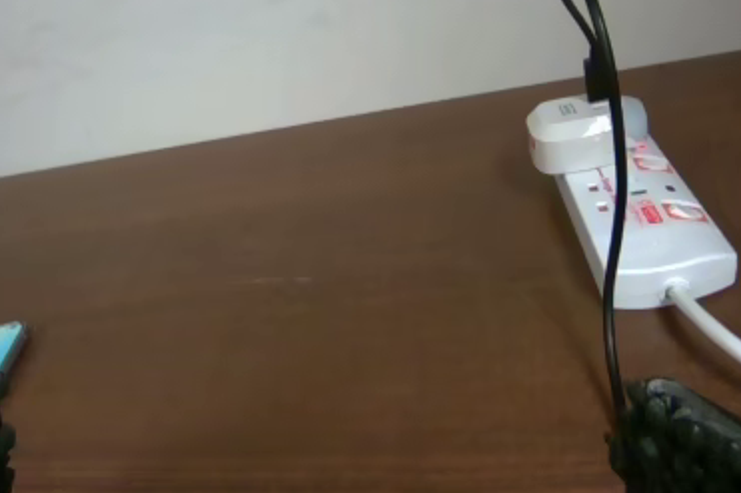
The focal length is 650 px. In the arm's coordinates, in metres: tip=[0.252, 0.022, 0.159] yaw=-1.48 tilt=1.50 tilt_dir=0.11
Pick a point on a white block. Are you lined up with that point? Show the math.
White block: at (576, 132)
Going straight down, the gripper lands: below the image
Error right in the image ~ 0.133 m
Error up in the image ~ 0.299 m
Image right, in the arm's axes = (cos(yaw), sin(yaw)) = (cos(-1.48), sin(-1.48)) = (0.091, -0.996)
Image up, in the arm's axes = (-sin(yaw), cos(yaw)) = (0.996, 0.091)
Move = error right * image right + error up * image up = 0.133 * (0.091, -0.996) + 0.299 * (0.996, 0.091) = (0.310, -0.105) m
New position = tip + move = (0.252, 0.022) + (0.310, -0.105) = (0.562, -0.083) m
Length of the move = sqrt(0.310**2 + (-0.105)**2) = 0.327 m
Lined up (within 0.02 m)? 0.327 >= 0.02, so no
